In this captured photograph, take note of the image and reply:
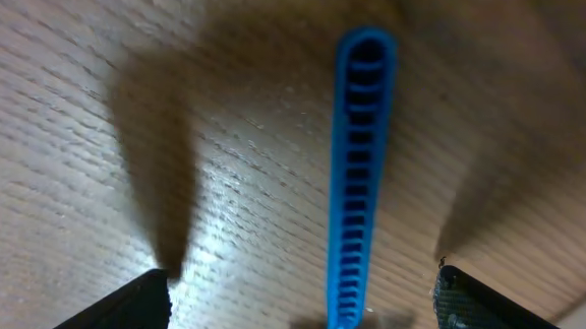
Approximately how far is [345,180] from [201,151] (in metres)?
0.04

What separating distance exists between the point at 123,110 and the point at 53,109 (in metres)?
0.01

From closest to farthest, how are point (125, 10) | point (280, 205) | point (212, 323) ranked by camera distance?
point (125, 10) → point (280, 205) → point (212, 323)

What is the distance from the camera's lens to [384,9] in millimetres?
67

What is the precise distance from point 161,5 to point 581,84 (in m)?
0.10

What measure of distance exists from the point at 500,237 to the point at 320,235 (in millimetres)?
56

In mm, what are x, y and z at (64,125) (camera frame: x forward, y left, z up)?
(75, 52, 9)

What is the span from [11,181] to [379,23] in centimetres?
9.5

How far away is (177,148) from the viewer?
3.11 inches

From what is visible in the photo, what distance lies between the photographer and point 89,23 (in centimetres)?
6.5

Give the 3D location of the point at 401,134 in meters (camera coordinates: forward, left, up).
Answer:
(0.081, -0.027, 0.007)

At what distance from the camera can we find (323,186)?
8.6cm

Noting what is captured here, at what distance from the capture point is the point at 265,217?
90 mm

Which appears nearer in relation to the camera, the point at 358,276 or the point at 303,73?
the point at 303,73

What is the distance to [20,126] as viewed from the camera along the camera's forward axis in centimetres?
7.5

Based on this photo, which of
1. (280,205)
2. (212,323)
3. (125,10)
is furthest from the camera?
(212,323)

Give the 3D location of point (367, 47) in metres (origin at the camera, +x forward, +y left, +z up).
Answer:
(0.070, -0.016, 0.025)

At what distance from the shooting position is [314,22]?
0.222ft

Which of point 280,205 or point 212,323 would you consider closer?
point 280,205

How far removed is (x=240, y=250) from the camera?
96 mm

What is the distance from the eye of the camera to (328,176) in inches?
3.35

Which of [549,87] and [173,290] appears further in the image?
[173,290]

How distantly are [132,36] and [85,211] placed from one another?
0.05 meters
